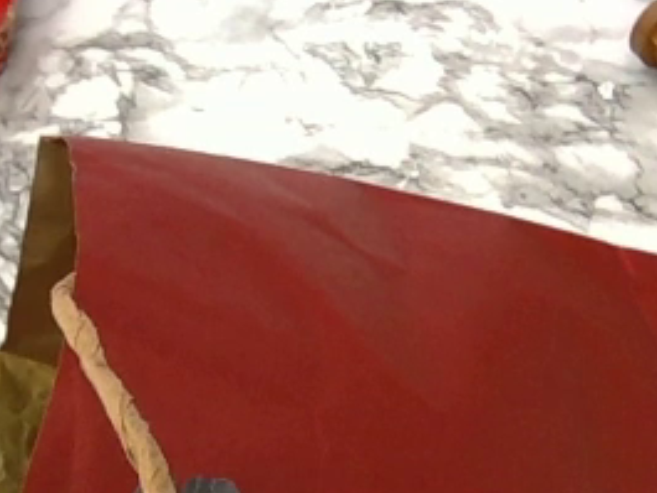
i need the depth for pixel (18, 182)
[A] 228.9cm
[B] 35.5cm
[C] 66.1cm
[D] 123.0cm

[C] 66.1cm

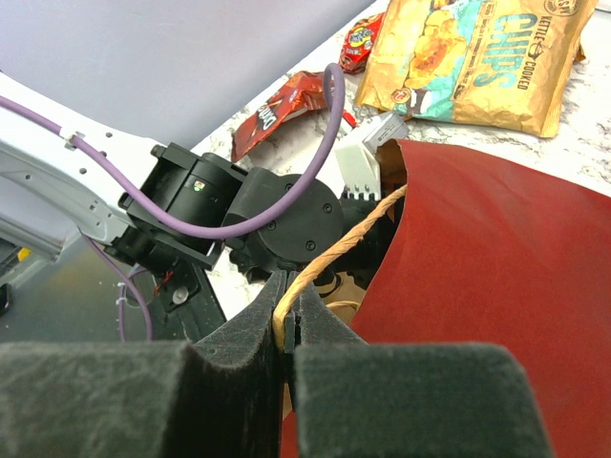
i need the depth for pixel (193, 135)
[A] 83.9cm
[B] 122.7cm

[A] 83.9cm

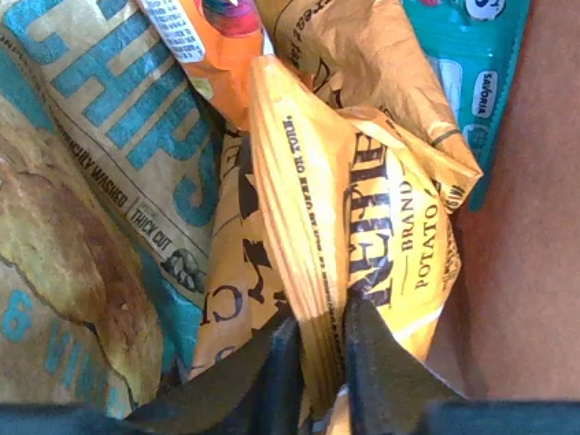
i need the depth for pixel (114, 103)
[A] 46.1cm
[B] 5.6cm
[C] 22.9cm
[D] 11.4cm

[C] 22.9cm

